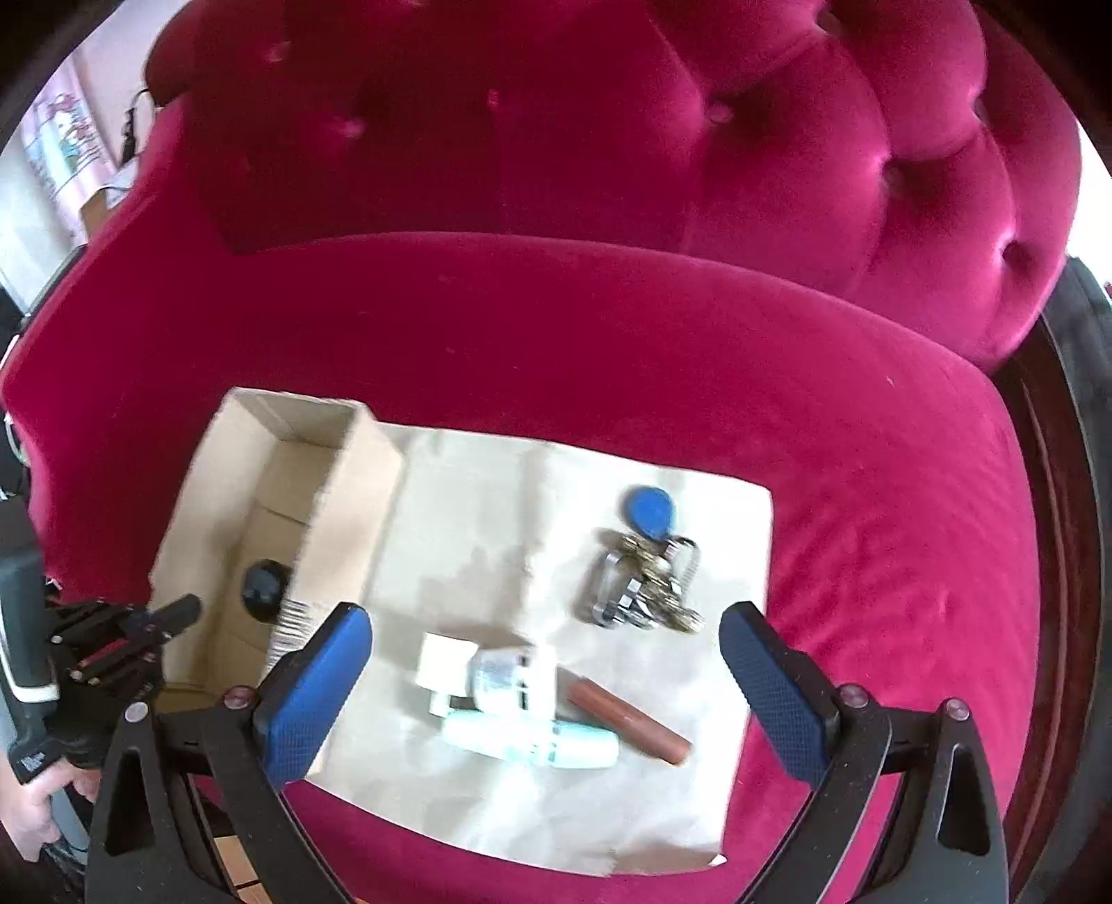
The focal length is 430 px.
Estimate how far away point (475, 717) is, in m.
0.191
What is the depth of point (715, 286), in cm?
32.4
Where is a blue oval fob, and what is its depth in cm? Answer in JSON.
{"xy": [650, 510], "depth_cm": 24.4}
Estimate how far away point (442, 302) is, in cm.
32.8
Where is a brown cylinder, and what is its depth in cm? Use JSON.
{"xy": [639, 729], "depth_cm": 19.1}
